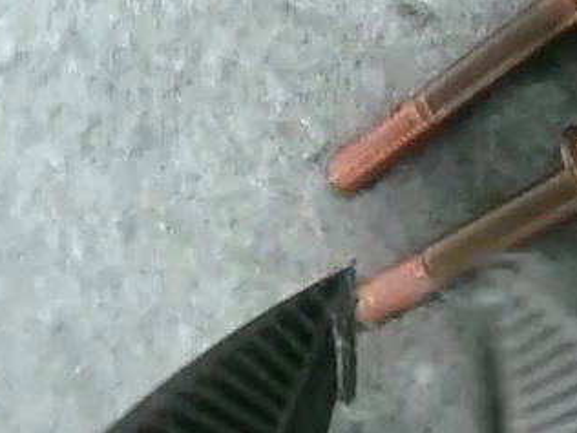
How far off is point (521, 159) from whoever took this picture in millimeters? around 157 millimetres
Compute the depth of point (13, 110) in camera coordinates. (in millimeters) around 256 millimetres
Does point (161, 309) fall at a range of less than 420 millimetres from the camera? yes
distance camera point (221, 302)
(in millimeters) around 208 millimetres
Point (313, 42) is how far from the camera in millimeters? around 187 millimetres
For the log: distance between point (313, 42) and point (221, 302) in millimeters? around 68 millimetres
